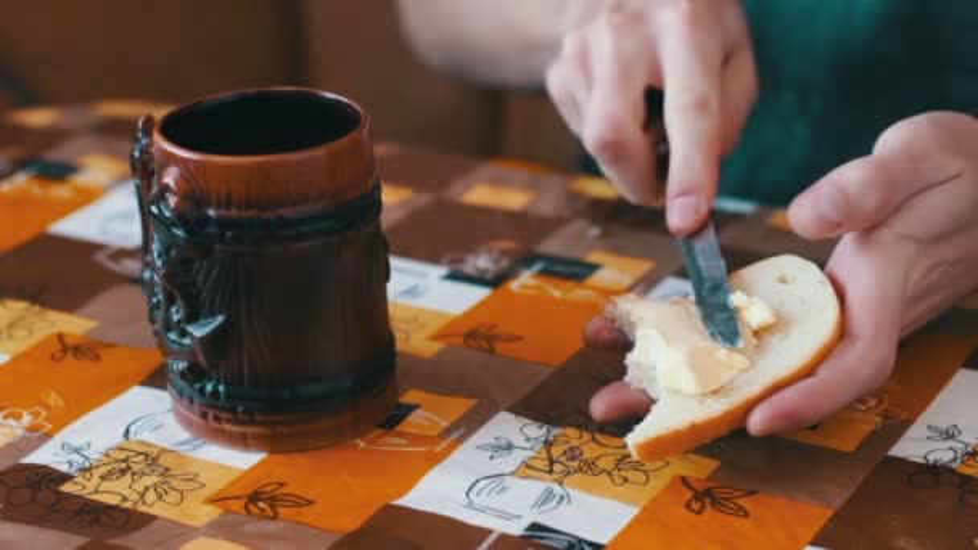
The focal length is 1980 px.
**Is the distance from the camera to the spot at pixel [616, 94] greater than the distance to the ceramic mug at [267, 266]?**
yes

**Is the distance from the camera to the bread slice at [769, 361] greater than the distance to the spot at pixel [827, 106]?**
no

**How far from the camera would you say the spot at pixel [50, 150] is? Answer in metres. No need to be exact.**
1.19 metres

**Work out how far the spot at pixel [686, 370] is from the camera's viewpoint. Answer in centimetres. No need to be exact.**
82 centimetres

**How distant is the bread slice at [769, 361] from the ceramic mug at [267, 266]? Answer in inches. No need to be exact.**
9 inches

